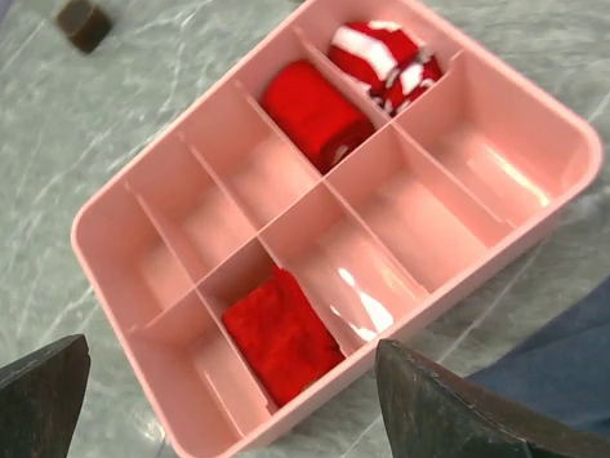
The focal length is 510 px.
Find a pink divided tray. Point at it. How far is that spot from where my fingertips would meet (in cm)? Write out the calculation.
Where the fingertips would meet: at (228, 348), depth ≈ 14.9 cm
Pink divided tray: at (181, 254), depth ≈ 40.0 cm
Forward = object depth − fingertip depth = 40.0 − 14.9 = 25.1 cm
Right of the fingertips ≈ -4.6 cm
Down from the fingertips ≈ -4.2 cm
Distance = √(forward² + right² + down²) = √(25.1² + (-4.6)² + (-4.2)²) = 25.9 cm
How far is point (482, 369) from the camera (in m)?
0.32
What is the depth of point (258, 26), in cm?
50.2
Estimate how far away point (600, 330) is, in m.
0.30
